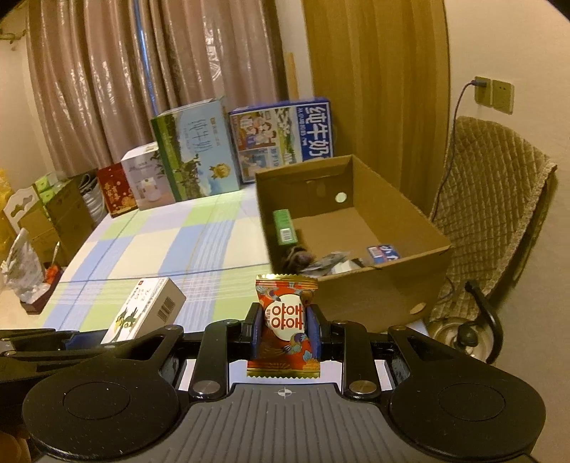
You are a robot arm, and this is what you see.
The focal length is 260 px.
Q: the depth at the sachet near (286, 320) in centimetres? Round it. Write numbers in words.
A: Fourteen centimetres
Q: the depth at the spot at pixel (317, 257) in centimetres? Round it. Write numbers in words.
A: Forty-nine centimetres
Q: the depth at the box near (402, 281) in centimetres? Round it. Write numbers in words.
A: Twenty-eight centimetres
